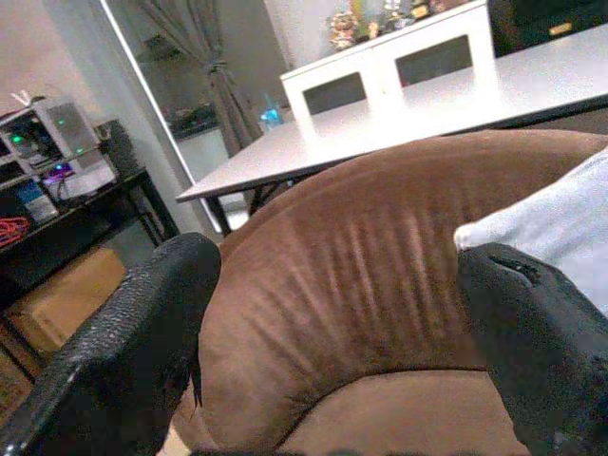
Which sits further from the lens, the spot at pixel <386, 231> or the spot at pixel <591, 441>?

the spot at pixel <386, 231>

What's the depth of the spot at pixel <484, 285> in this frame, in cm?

about 8.7 cm

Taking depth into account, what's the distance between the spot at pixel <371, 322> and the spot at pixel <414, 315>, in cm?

about 7.3 cm

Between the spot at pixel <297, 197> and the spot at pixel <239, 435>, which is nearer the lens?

the spot at pixel <239, 435>

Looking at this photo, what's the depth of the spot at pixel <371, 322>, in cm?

about 65.9 cm

